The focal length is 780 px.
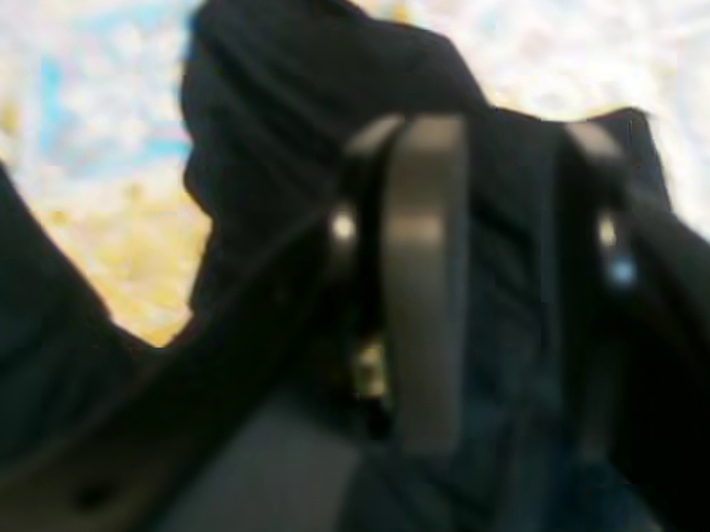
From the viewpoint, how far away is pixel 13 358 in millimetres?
311

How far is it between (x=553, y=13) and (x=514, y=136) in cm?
6.5

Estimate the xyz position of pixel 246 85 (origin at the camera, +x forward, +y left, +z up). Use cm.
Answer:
(31.9, 4.1, 7.2)

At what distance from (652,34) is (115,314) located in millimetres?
232

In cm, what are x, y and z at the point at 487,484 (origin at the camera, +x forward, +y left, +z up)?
(23.6, -4.1, -6.6)

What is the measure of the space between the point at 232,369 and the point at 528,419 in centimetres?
17.8

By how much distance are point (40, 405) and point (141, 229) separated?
2.82 inches

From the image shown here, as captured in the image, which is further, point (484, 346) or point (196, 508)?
point (484, 346)

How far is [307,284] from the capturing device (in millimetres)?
89

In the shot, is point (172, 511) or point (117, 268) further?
point (117, 268)

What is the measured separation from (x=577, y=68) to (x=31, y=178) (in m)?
0.22

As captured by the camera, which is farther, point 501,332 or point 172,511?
point 501,332

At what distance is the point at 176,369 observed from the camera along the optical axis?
0.256ft

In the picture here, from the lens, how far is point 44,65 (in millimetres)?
357

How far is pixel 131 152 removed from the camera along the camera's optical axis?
332 mm

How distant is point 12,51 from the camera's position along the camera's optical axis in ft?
1.19

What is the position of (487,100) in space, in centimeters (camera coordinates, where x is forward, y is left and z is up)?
(29.9, -5.3, 6.5)

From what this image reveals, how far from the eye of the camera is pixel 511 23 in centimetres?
30.7

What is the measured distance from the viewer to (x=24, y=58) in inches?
14.22

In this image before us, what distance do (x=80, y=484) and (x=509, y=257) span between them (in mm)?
204

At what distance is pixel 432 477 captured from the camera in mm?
242
